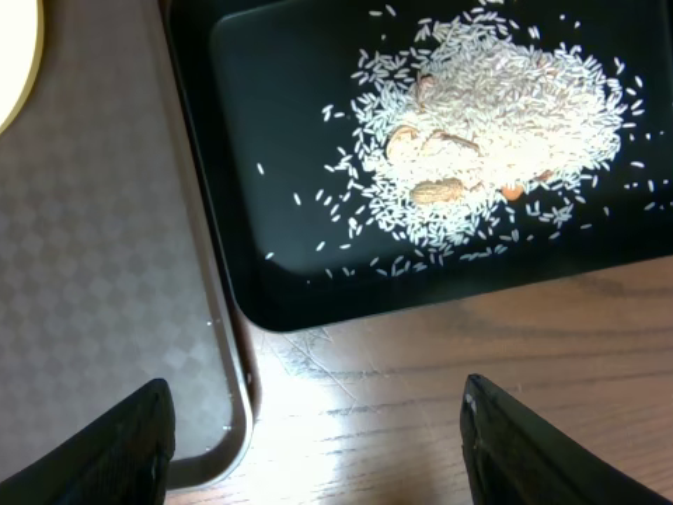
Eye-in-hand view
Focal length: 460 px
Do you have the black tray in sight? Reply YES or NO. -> YES
